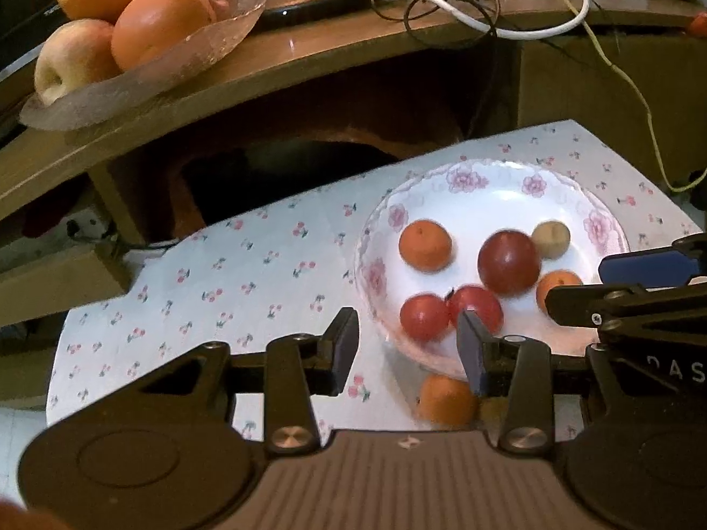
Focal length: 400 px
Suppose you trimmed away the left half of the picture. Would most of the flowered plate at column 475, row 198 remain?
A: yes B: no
A
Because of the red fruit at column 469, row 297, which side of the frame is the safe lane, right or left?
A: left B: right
A
